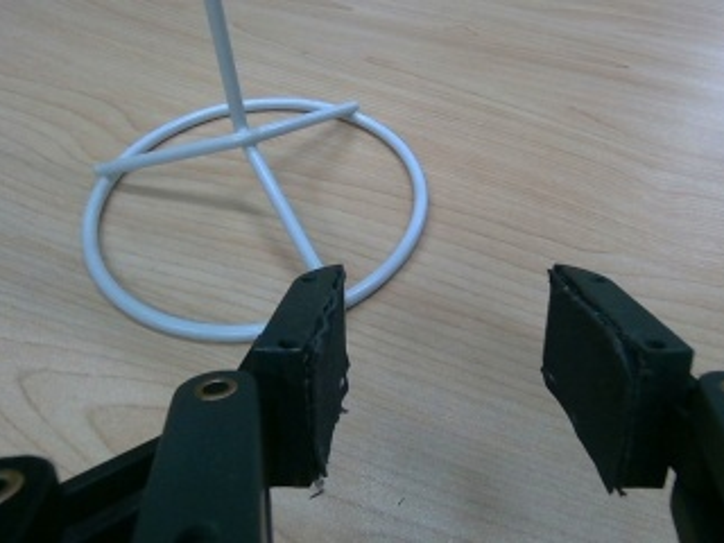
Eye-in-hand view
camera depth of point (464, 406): 14.9 centimetres
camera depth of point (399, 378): 15.6 centimetres
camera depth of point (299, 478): 7.6 centimetres
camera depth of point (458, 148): 22.6 centimetres
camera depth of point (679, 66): 26.8 centimetres
